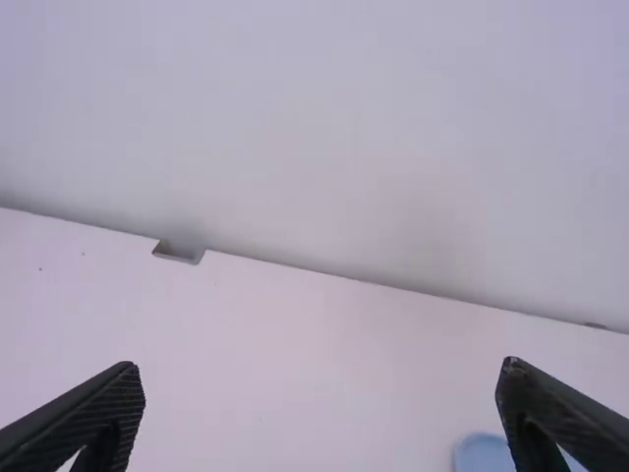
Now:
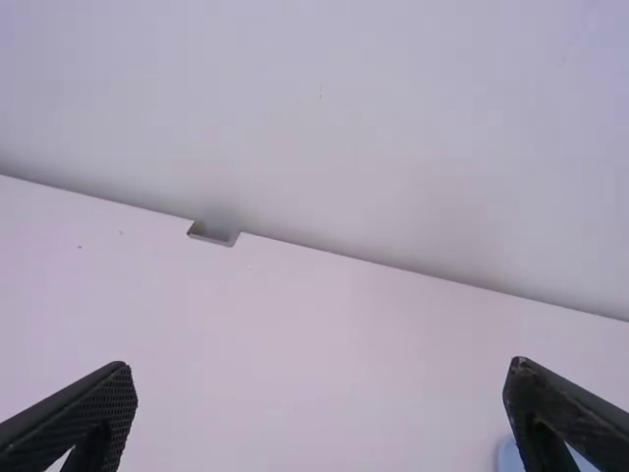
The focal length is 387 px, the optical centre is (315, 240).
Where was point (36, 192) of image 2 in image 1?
out of view
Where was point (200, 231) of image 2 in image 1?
[166, 250]
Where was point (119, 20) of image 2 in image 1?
[80, 43]
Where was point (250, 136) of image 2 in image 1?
[214, 155]
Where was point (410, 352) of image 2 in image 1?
[376, 363]
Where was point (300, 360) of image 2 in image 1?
[267, 375]
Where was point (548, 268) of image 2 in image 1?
[505, 277]
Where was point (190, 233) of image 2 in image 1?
[155, 252]
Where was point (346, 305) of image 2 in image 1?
[313, 319]
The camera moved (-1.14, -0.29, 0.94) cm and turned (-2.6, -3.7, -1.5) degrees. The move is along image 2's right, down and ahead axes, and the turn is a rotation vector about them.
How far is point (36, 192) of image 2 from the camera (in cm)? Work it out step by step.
In image 1: out of view, so can't triangulate
Depth by eye ≈ 52.8 cm
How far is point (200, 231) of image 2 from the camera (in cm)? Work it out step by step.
In image 1: (166, 250)
Lens distortion: small
Without the rotation = (166, 250) rotated by (2.6, 3.7, 1.5) degrees = (194, 229)
Disparity in x = 194 − 200 = -6 px, too small to triangulate
Depth by eye ≈ 53.6 cm
